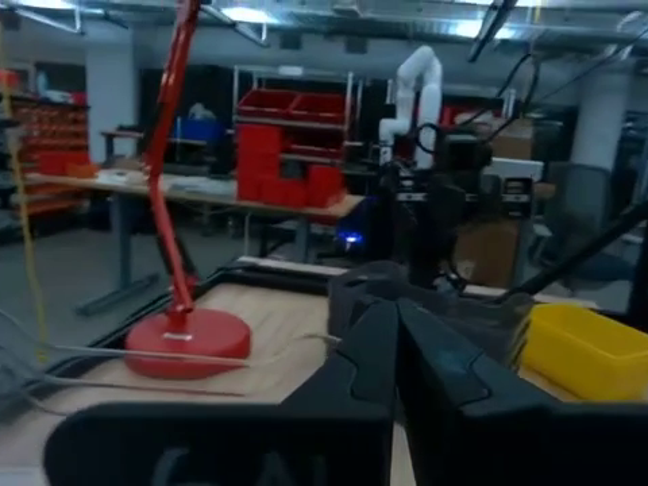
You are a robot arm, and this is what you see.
Which one's further back, the spot at pixel [571, 326] or the spot at pixel [508, 346]?
Answer:
spot at pixel [571, 326]
Please tell me the depth of the spot at pixel [452, 208] as seen from the camera. [m]
Answer:
0.54
What depth would a depth sensor at the camera report for the spot at pixel [296, 45]? [m]
Answer:
4.70
I need to know: is the spot at pixel [4, 212] over 8 m from the camera? Write 1 for yes and 0 for no.
Answer:
0
Distance of the spot at pixel [258, 62] from the lens? [m]
Answer:
4.75
What's the range from the camera to the spot at pixel [601, 58]? [m]
Answer:
4.05
